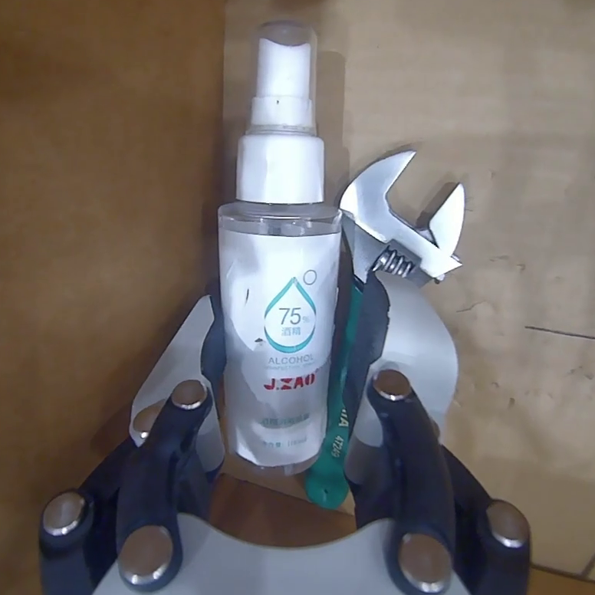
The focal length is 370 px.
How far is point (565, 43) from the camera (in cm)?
8.8
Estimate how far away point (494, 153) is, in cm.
10.2
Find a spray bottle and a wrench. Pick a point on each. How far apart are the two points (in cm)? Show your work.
Spray bottle: pixel (277, 313), depth ≈ 10.6 cm
Wrench: pixel (374, 212), depth ≈ 11.6 cm
Offset across the image ≈ 4.4 cm
Depth offset = 11.6 - 10.6 = 1.0 cm
Distance = √(offset across the image² + depth offset²) = √(4.4² + 1.0²) = 4.5 cm
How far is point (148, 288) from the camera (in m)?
0.111
